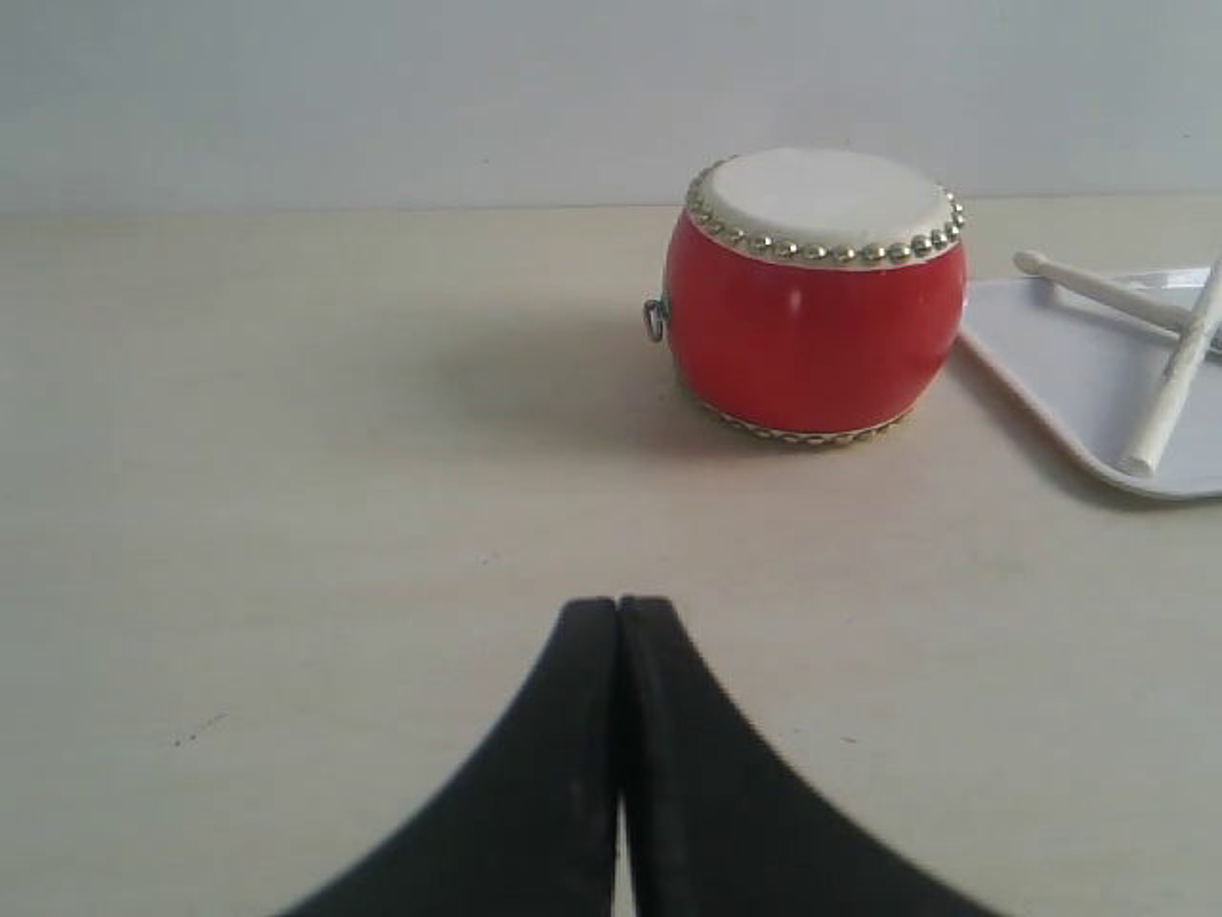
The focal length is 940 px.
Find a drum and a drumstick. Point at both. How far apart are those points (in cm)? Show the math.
Drum: at (808, 314), depth ≈ 38.7 cm
Drumstick: at (1159, 419), depth ≈ 43.5 cm
Gap across the image ≈ 17.6 cm
Depth gap = 43.5 - 38.7 = 4.8 cm
Total distance = √(gap across the image² + depth gap²) = √(17.6² + 4.8²) = 18.2 cm
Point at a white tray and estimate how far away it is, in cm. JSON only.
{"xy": [1079, 362], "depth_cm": 49.9}
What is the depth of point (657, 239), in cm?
62.5
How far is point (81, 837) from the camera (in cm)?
27.8
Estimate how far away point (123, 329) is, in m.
0.52
